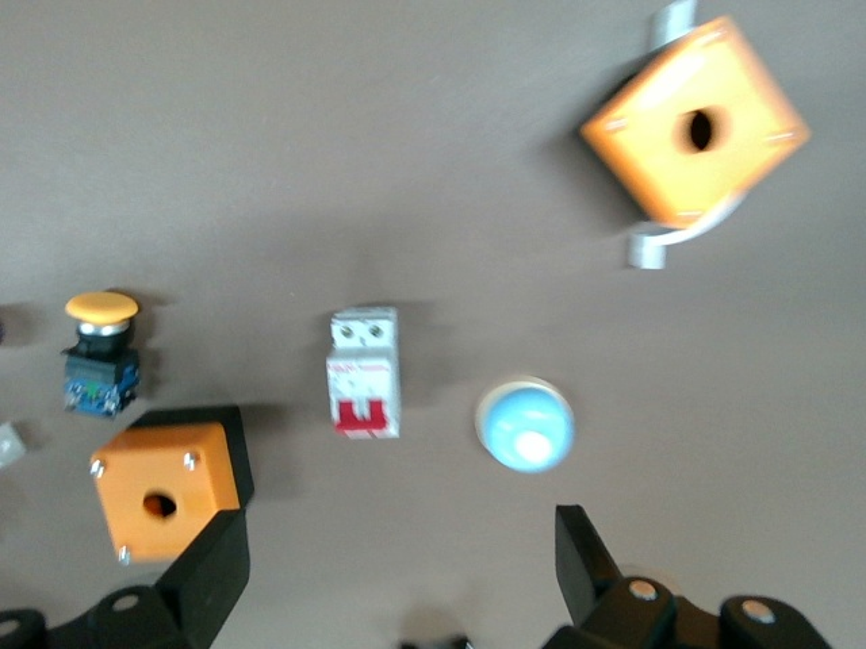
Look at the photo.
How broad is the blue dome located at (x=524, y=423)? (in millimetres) 67 mm
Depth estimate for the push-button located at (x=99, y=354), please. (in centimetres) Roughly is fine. 33 cm
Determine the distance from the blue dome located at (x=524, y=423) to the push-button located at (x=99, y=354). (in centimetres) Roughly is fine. 28 cm
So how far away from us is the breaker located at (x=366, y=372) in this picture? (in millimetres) 303 mm
